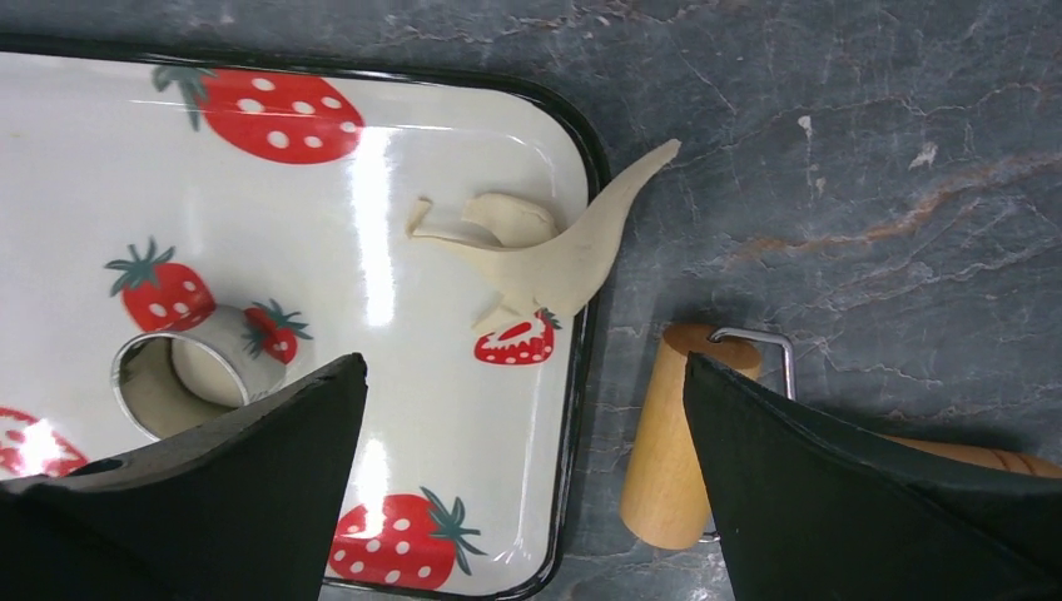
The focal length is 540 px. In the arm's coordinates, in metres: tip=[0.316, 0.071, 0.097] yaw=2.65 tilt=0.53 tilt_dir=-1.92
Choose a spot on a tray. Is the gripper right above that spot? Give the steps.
Tray: at (256, 213)
Where the gripper would land: (541, 282)
Offset right in the picture ≈ -0.125 m
Offset up in the picture ≈ 0.024 m
Picture right, in the arm's axes = (cos(yaw), sin(yaw)) = (cos(2.65), sin(2.65)) = (-0.882, 0.472)
Picture up, in the arm's axes = (-sin(yaw), cos(yaw)) = (-0.472, -0.882)
Move = offset right × picture right + offset up × picture up = -0.125 × (-0.882, 0.472) + 0.024 × (-0.472, -0.882) = (0.099, -0.080) m
New position = tip + move = (0.316, 0.071) + (0.099, -0.080) = (0.415, -0.009) m
Length of the move = √(0.099² + (-0.080)²) = 0.127 m
Lined up (within 0.02 m)? 0.127 ≥ 0.02, so no
